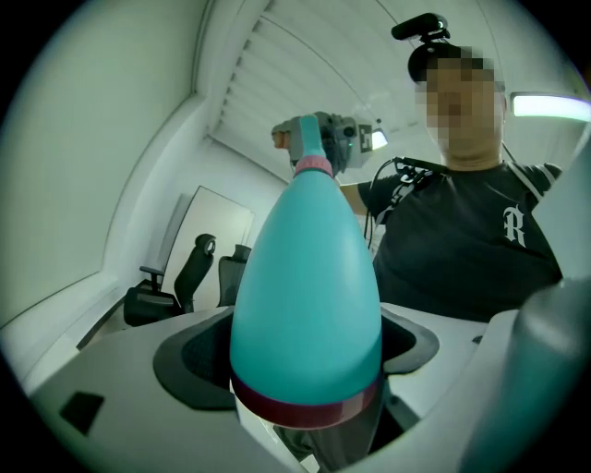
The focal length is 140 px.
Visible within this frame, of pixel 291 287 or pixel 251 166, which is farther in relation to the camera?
pixel 251 166

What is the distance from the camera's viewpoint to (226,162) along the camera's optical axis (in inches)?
87.69

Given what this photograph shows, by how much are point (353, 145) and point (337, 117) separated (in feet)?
0.164

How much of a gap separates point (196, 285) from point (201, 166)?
208.8cm

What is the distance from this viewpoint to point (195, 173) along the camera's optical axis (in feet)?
6.349

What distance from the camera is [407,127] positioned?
3.593 feet

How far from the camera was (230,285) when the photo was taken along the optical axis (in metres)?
1.262

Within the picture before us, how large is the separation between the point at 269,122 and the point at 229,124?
79.3 centimetres

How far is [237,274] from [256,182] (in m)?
1.910

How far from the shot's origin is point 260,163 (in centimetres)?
247.1

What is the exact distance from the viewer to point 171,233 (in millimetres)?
1771

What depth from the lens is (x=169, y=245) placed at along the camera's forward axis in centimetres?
175.6

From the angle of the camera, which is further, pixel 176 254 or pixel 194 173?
pixel 194 173

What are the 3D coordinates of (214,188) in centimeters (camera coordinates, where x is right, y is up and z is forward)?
(-146.5, 83.4, 214.1)

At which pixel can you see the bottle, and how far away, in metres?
(305,297), 0.064 metres

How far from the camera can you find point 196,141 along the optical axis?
65.42 inches

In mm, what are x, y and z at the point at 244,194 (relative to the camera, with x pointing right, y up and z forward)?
(-1022, 791, 2442)

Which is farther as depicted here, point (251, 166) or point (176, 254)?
point (251, 166)
